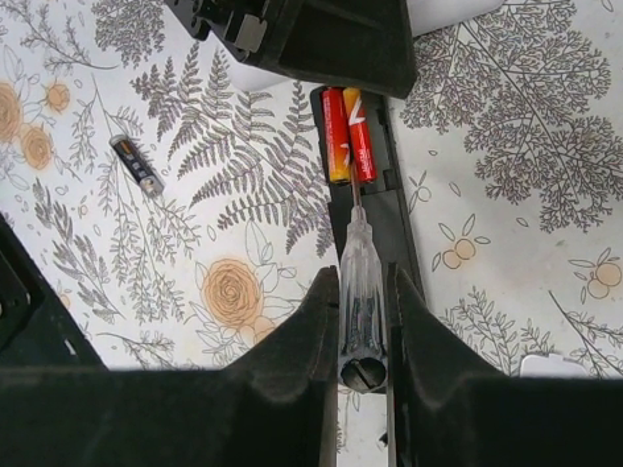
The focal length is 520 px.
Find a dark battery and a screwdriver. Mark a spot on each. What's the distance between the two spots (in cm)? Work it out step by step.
Dark battery: at (124, 147), depth: about 30.0 cm
Screwdriver: at (362, 359), depth: about 11.2 cm
Difference across the image: about 15.8 cm
Depth difference = 30.0 - 11.2 = 18.8 cm
Total distance = sqrt(difference across the image^2 + depth difference^2) = sqrt(15.8^2 + 18.8^2) = 24.6 cm
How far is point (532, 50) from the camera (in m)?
0.217
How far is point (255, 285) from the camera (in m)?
0.282
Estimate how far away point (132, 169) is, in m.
0.296
